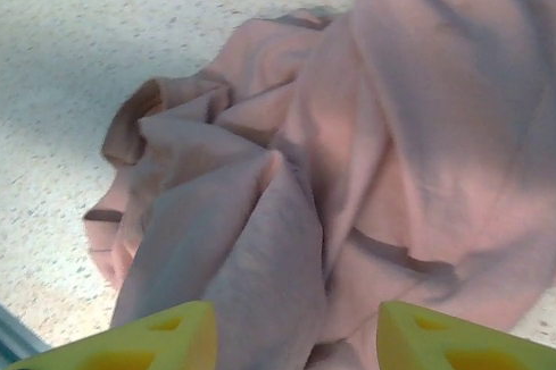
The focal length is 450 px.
in-plane offset from the gripper axis to the rumpled t-shirt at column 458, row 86: right: 8.5 centimetres; up: 0.4 centimetres
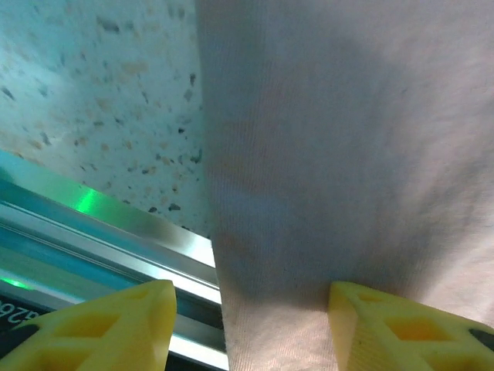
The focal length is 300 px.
in-plane offset from the gripper axis to the aluminium rail at column 154, row 232: left: 3.4 centimetres; up: 0.9 centimetres
